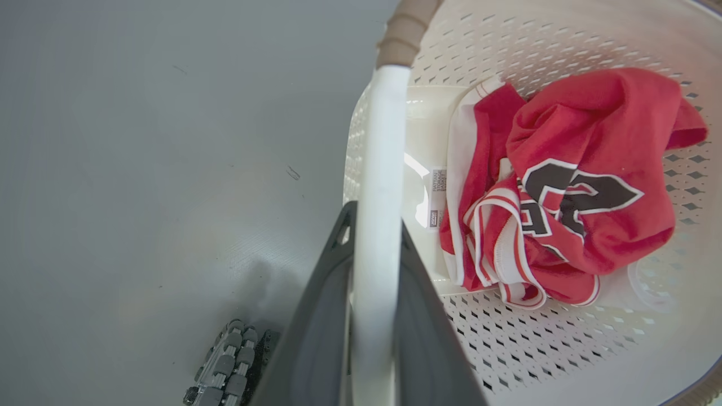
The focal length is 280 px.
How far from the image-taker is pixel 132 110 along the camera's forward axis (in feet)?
1.11

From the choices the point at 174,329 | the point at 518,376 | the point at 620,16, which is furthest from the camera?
the point at 174,329

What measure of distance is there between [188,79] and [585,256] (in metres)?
0.45

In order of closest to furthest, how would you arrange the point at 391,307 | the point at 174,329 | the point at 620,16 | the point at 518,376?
1. the point at 391,307
2. the point at 620,16
3. the point at 518,376
4. the point at 174,329

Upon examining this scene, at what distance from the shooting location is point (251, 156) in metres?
0.39

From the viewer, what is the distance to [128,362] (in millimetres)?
390

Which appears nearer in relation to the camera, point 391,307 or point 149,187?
point 391,307

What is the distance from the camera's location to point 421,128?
0.22 m

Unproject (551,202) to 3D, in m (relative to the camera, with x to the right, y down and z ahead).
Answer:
(0.116, 0.005, 0.164)

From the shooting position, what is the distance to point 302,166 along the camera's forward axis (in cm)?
40.0

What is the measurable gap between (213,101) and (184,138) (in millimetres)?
62

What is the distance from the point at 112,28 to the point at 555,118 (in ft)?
1.55

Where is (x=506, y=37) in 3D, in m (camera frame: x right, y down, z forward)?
(0.085, -0.091, 0.156)

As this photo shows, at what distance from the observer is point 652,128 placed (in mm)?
130

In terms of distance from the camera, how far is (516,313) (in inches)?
8.92

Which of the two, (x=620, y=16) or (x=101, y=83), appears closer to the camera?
(x=620, y=16)

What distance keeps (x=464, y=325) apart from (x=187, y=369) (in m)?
0.44

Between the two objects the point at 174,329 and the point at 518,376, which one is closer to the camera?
the point at 518,376

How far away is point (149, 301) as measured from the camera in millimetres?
382

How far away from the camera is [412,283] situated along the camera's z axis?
6.7 cm

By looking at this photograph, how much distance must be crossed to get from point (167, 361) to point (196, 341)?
0.178 feet

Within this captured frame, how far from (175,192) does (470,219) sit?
1.211ft

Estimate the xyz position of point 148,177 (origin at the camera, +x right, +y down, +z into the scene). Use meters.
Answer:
(-0.279, -0.022, 0.356)
